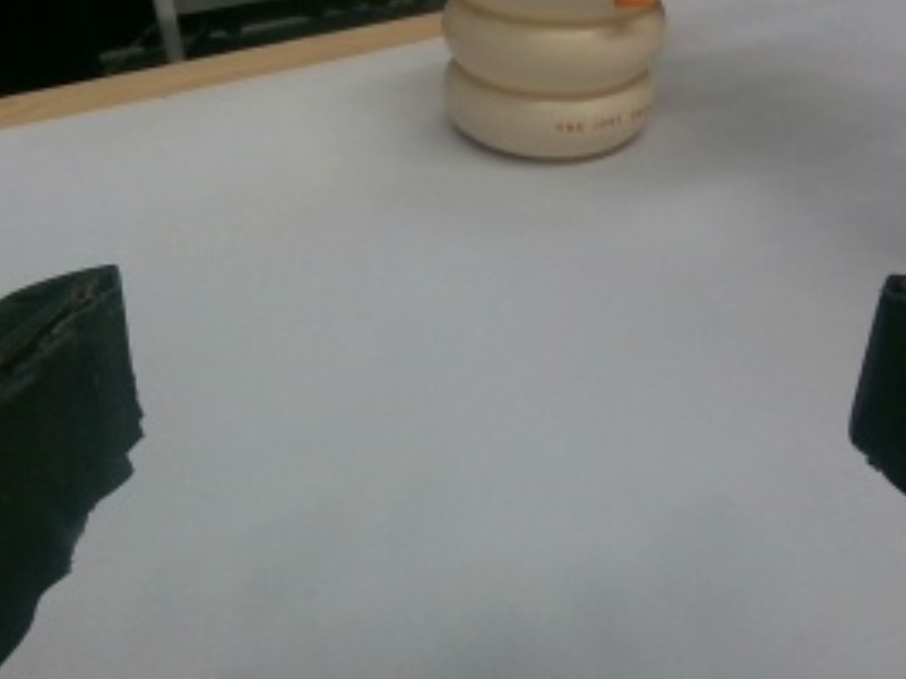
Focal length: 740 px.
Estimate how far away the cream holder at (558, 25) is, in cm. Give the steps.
Physical span ~ 9.6 cm
Edge pixels: (447, 7), (661, 44)
Span in the image = sqrt((661 - 447)**2 + (44 - 7)**2) = 217 px
Depth = focal length * physical span / span in the image = 740 * 9.6 / 217 = 32.7 cm
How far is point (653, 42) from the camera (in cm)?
32.3
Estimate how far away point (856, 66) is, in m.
0.428
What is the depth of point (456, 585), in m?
0.183
